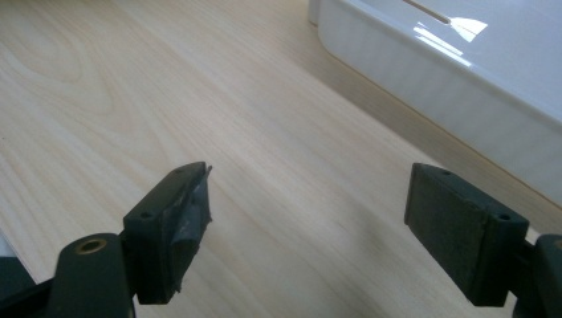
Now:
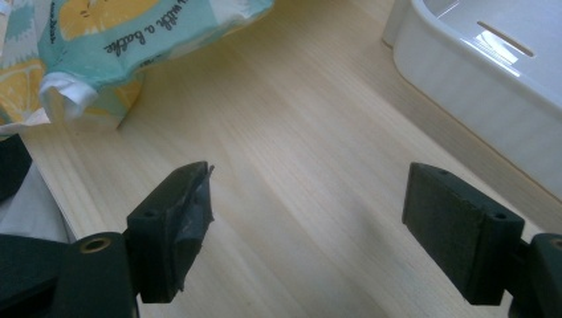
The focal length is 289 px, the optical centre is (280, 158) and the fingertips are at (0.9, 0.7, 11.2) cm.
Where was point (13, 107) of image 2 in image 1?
out of view
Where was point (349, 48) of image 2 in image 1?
[275, 30]
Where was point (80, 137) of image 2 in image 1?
[6, 140]
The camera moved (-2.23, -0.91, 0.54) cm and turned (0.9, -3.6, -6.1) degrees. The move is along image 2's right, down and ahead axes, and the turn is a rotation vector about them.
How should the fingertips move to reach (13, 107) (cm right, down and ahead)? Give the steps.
In image 1: out of view, so can't triangulate
Depth by eye ≈ 11.9 cm
Right of the camera = (x - centre x) · depth / focal length = (13 - 280) · 11.9 / 289 = -11.0 cm
Down from the camera = (y - centre y) · depth / focal length = (107 - 158) · 11.9 / 289 = -2.1 cm
From the fingertips = (right, down, depth) - fingertips = (-11.0, -2.1, 11.9) - (0.9, 0.7, 11.2) = (-11.9, -2.8, 0.7) cm
Between the fingers? no
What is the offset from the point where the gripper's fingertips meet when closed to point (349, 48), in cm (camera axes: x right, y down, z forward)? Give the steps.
In image 1: (275, 30)
Lens distortion: small
Without the rotation = (275, 30) rotated by (-0.9, 3.6, 6.1) degrees = (306, 36)
Parallax in x = 306 - 349 = -43 px
Pixels from centre = 306 - 280 = 26 px
Depth = (focal length · move right - pixels from centre · move ahead) / parallax = (289 · (-2.23) - 26 · 0.54) / (-43) = (-644.47 - 14.04) / (-43) = -658.51 / (-43) = 15.3 cm
Right of the camera = (x - centre x) · depth / focal length = (349 - 280) · 15.3 / 289 = 3.7 cm
Down from the camera = (y - centre y) · depth / focal length = (48 - 158) · 15.3 / 289 = -5.8 cm
From the fingertips = (right, down, depth) - fingertips = (3.7, -5.8, 15.3) - (0.9, 0.7, 11.2) = (2.8, -6.5, 4.1) cm
Between the fingers? no
